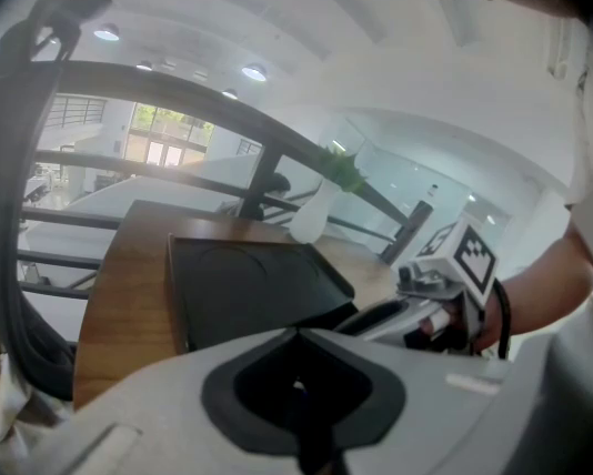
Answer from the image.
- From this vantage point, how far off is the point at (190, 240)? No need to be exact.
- 19 cm from the camera.
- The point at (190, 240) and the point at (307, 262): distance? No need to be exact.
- I get 19 cm.
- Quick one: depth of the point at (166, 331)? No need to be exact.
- About 14 cm.
